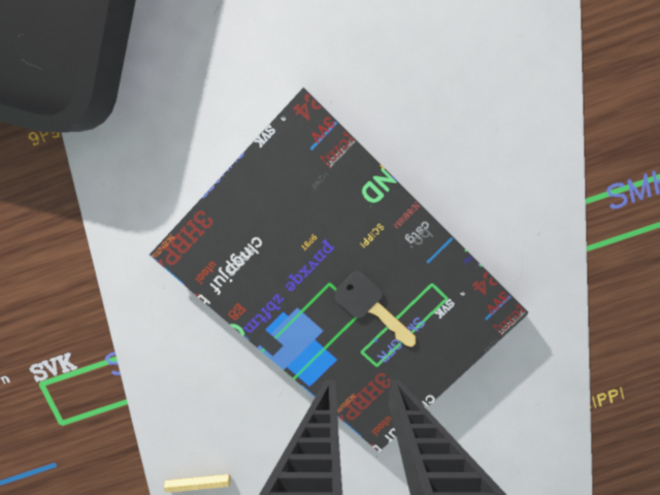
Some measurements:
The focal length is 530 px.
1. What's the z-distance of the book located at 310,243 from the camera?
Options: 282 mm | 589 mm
282 mm
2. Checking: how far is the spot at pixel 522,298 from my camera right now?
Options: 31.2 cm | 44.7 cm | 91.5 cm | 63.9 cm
31.2 cm
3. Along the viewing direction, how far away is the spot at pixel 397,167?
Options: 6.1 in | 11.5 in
11.5 in
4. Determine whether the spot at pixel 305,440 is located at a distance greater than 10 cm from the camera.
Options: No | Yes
Yes
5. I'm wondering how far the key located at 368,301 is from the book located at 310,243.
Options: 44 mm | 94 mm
44 mm
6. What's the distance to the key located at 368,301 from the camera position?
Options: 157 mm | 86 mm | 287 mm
287 mm
